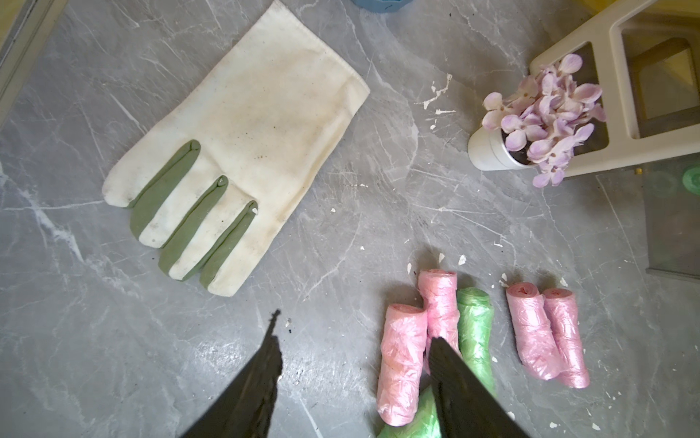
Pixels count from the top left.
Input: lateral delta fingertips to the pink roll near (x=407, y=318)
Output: 5.3 cm to the right
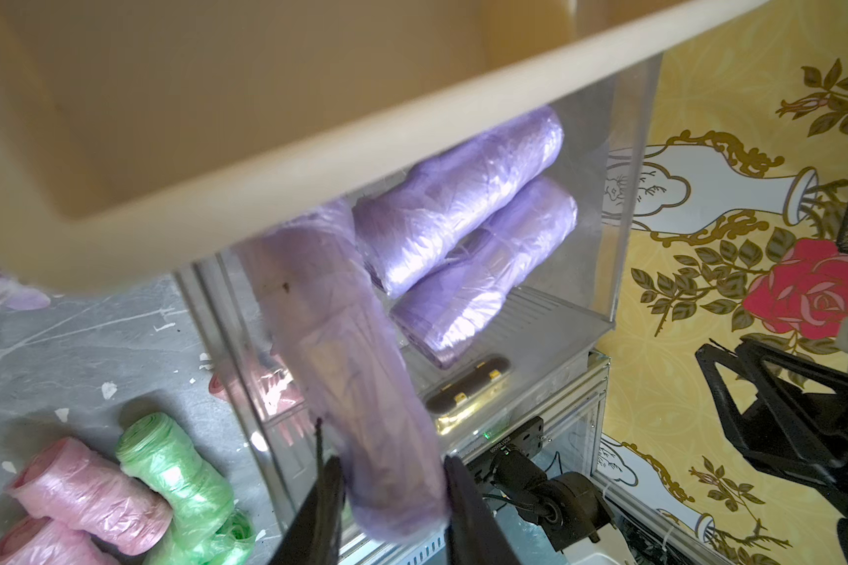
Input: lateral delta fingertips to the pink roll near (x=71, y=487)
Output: 21.4 cm to the left
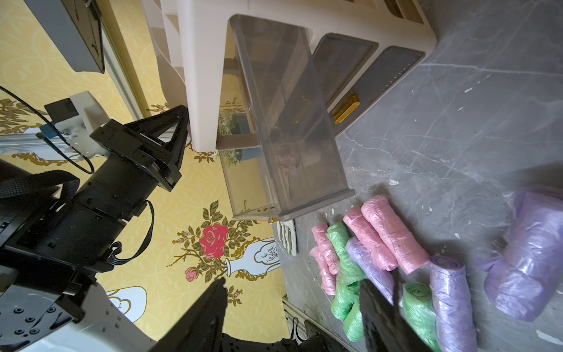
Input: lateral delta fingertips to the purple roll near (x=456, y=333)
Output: 18.3 cm to the right
